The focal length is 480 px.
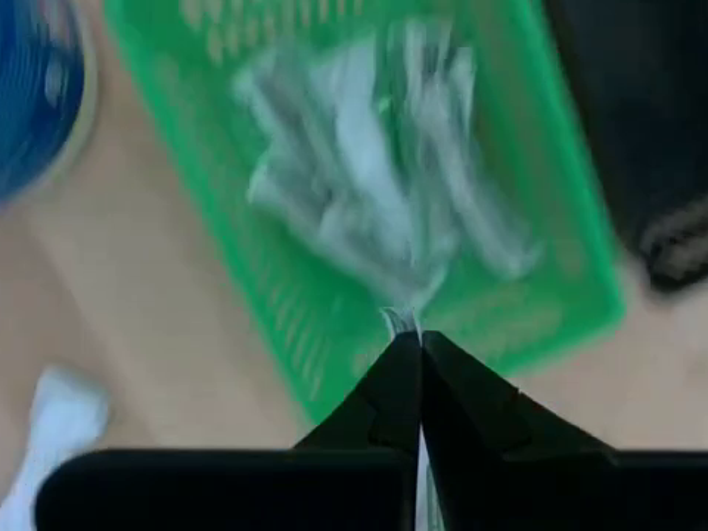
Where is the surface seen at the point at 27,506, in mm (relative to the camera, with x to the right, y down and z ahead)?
(-136, 101, 202)

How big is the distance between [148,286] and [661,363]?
23.4cm

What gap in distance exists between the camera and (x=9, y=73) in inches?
5.27

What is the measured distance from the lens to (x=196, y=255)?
0.20 metres

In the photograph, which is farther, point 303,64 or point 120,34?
point 303,64

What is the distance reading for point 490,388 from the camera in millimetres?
74

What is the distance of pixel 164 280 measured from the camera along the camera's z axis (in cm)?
19.7

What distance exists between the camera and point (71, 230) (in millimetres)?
191

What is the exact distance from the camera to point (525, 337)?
16.6cm

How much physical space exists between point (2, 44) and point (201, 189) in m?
0.06

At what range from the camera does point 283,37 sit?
17.1 cm

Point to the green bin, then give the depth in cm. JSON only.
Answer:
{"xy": [581, 301], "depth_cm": 16.6}

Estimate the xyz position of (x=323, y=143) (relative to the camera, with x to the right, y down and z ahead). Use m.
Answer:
(-0.011, -0.044, 0.173)

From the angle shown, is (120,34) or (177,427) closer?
(120,34)

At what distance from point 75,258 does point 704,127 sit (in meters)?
0.27

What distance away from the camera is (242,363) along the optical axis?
8.05 inches

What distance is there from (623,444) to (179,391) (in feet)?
0.68
